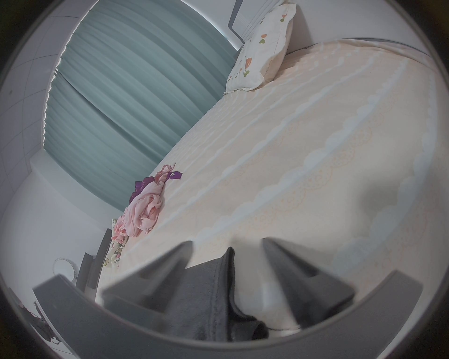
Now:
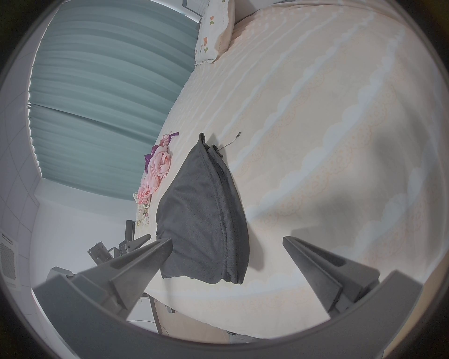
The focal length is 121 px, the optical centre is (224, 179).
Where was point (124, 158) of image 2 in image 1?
[125, 167]
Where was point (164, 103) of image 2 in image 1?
[181, 125]
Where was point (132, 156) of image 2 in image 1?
[133, 168]
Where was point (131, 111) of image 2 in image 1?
[146, 122]
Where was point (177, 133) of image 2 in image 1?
[180, 175]
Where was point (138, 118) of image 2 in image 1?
[151, 132]
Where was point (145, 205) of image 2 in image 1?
[119, 245]
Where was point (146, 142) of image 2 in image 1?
[152, 158]
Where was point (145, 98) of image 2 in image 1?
[164, 114]
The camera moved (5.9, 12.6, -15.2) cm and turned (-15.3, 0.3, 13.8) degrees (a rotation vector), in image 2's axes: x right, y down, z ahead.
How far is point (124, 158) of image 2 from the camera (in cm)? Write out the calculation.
Match in image 1: (125, 167)
Lens distortion: too large to triangulate
Depth by eye ≈ 160.9 cm
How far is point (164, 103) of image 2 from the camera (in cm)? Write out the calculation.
Match in image 1: (181, 125)
Lens distortion: too large to triangulate
Depth by eye ≈ 125.7 cm
